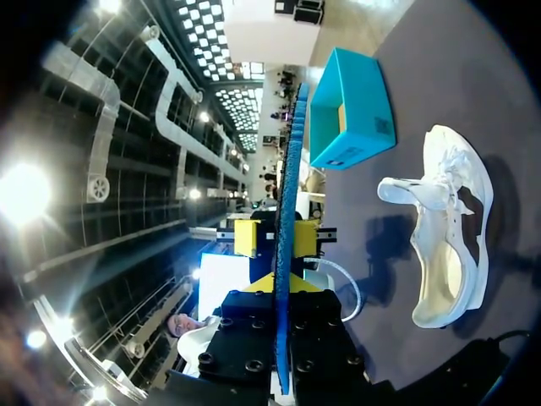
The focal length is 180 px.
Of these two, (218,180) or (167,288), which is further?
(218,180)

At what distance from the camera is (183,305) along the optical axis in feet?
17.42

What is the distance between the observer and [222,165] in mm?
7760

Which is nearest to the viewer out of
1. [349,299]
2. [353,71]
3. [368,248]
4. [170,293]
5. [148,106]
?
[353,71]

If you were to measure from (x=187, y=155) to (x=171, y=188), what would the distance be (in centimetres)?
153.1

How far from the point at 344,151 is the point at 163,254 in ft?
21.87

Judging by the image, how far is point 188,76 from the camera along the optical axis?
15.814ft

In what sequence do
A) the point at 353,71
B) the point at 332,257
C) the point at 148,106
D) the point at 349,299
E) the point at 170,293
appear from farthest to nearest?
the point at 170,293, the point at 148,106, the point at 332,257, the point at 349,299, the point at 353,71

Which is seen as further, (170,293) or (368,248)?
(170,293)

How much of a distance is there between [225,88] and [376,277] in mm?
8340

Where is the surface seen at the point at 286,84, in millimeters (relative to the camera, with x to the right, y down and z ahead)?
(176, -4793, 5686)

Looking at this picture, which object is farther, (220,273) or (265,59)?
(265,59)

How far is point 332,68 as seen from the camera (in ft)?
1.38

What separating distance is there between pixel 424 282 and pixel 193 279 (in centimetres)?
790.1

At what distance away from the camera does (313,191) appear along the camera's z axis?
2270 millimetres

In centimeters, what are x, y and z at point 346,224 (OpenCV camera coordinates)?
(24.3, 6.3, 64.6)

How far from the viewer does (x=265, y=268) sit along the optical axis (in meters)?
0.20

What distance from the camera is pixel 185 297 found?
5.63 meters

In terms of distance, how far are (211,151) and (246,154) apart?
1.64 meters

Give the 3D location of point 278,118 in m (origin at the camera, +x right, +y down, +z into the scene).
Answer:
(-0.160, -3.655, 6.654)

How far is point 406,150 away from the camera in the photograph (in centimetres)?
31.3

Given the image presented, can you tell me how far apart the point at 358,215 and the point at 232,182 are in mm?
7908

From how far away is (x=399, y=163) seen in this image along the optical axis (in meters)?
0.34
